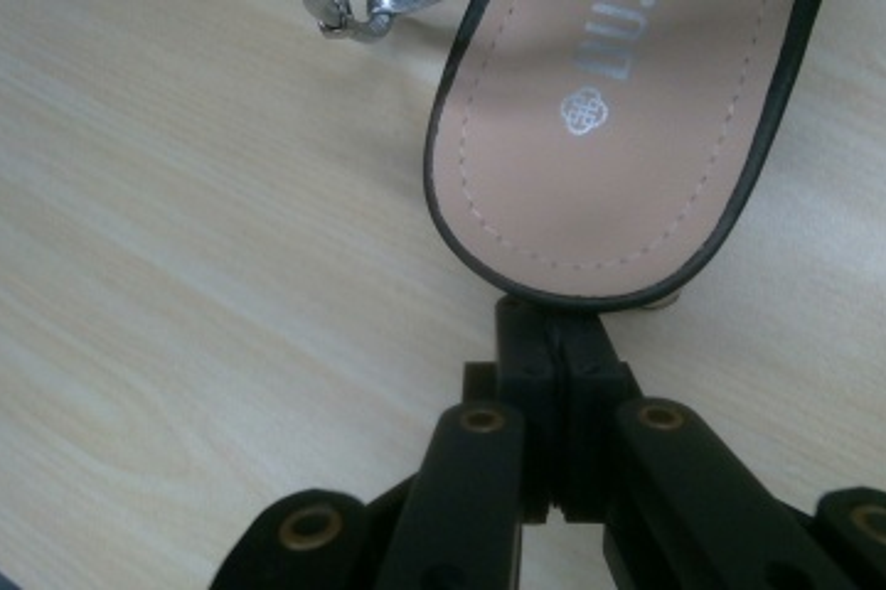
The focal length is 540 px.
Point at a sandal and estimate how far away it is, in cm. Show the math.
Location: (601, 138)
Edges: (427, 156), (764, 156)
Span in the image = 764 - 427 = 337 px
Actual span ≈ 5.5 cm
Distance = focal length × actual span / span in the image = 540 × 5.5 / 337 = 8.8 cm
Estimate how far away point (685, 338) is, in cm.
12.9
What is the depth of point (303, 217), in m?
0.149
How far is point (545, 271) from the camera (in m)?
0.089
